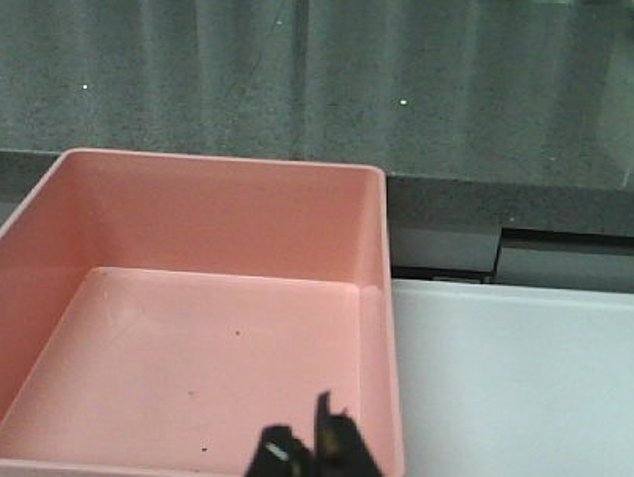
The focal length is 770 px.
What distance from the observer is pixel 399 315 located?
59.3 centimetres

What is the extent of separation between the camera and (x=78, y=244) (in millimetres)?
593

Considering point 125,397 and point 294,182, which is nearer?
point 125,397

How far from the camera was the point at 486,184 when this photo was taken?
0.59m

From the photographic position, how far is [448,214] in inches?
24.00

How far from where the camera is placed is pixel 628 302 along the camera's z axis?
2.046 feet

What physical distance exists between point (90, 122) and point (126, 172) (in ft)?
0.33

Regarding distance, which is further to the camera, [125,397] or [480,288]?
[480,288]

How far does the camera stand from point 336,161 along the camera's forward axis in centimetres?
61.2

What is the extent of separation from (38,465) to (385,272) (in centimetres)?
22.2

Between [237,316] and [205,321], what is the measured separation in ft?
0.08

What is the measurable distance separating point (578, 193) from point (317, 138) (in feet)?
0.69

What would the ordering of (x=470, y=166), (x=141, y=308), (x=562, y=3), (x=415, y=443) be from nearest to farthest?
(x=415, y=443) → (x=141, y=308) → (x=470, y=166) → (x=562, y=3)

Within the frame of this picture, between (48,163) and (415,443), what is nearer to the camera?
(415,443)

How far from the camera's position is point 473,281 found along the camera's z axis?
0.65 m

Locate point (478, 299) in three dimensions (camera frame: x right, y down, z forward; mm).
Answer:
(128, 48, 617)

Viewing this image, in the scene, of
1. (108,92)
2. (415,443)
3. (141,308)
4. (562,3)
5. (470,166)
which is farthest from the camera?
(562,3)

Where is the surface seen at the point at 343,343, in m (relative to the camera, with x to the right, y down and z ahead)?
(0.019, 0.075, 0.554)

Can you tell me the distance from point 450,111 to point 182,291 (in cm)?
30.2

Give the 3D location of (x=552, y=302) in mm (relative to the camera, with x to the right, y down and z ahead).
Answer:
(186, 51, 618)

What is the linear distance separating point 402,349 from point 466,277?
0.397ft

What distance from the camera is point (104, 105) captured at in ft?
2.26

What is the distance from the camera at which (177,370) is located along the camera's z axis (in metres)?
0.52
